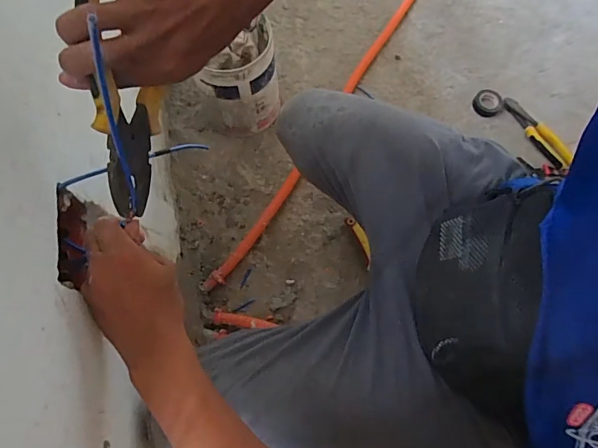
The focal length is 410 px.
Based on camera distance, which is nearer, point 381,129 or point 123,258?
point 123,258

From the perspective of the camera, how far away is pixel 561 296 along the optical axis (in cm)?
33.9

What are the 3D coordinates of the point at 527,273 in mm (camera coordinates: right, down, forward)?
(212, 46, 380)

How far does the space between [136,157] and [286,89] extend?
66.4cm

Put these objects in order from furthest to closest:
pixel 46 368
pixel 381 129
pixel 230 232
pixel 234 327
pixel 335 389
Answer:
1. pixel 230 232
2. pixel 234 327
3. pixel 381 129
4. pixel 335 389
5. pixel 46 368

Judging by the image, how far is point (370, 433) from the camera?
1.309 feet

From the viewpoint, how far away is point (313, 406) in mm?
399

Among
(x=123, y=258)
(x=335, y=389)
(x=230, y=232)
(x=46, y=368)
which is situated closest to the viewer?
(x=46, y=368)

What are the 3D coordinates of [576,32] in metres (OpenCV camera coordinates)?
(0.686, -0.475, 1.017)

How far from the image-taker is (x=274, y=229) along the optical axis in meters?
0.838

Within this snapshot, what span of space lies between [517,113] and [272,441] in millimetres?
863

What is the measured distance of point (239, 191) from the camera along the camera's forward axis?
0.869 meters

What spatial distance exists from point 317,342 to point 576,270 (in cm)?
24.9

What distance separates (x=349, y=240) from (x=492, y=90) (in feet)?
1.588

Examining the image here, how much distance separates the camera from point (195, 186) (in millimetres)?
845

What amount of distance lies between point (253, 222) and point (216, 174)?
130 millimetres

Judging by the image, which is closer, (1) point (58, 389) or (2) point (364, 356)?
(1) point (58, 389)

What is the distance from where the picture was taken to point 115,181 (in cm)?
33.8

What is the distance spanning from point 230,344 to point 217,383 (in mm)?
53

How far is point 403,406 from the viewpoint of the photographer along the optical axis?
413mm

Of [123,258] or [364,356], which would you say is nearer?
[123,258]

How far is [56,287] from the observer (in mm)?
314

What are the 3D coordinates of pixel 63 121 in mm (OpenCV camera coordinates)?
(-223, -97, 395)
